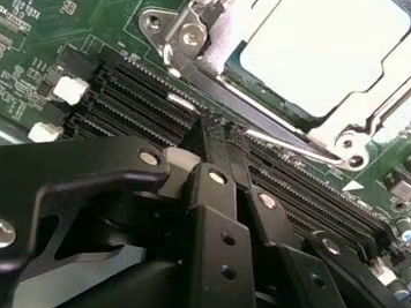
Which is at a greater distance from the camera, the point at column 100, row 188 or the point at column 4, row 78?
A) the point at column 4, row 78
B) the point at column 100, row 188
A
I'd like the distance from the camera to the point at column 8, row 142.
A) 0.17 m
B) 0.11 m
A
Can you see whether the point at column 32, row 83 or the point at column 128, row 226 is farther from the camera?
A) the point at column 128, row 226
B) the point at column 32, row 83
B
